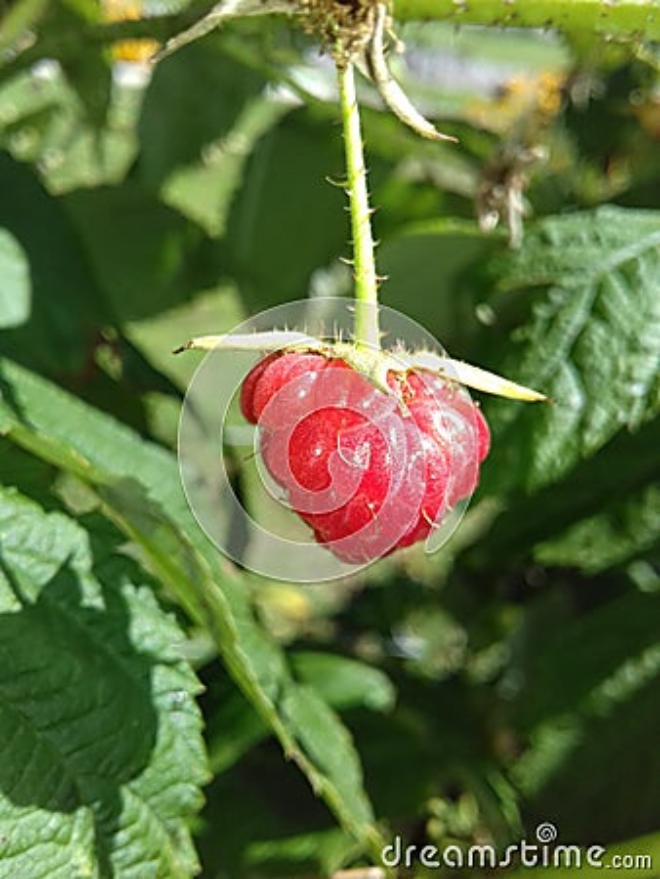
Measured in 3D, the distance from the spot at pixel column 182, row 567 to the stem of berry at column 360, row 213 is 41 mm.
The red raspberry at column 364, row 450 appears at a camera distance of 166 mm.
The difference in camera distance, the spot at pixel column 577, row 383 minus the stem of berry at column 360, row 213, is 48 mm.
The z-distance from the camera to the spot at pixel column 444, row 401 is 173 mm.
The spot at pixel column 182, row 567 sits 198 mm from the camera.
The red raspberry at column 364, row 450 and the spot at pixel column 444, row 401 are 9 mm apart.
Measured from the camera, the spot at pixel column 45, row 38 is 242 mm away.
